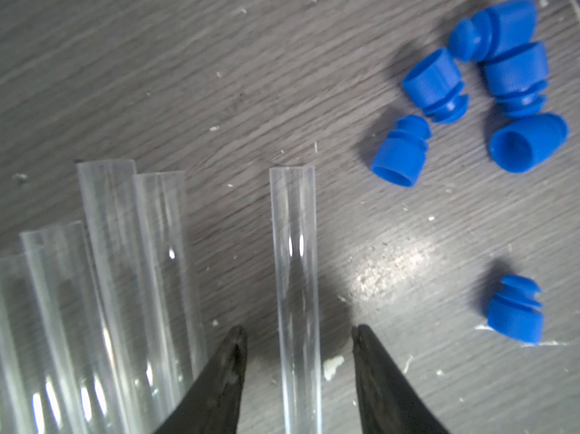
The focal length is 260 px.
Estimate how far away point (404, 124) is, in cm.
8.5
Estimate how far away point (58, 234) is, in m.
0.091
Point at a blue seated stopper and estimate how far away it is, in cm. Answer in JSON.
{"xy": [499, 28], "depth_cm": 7.9}
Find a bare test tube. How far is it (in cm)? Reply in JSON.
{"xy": [292, 181], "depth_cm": 9.3}
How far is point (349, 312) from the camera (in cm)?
10.1
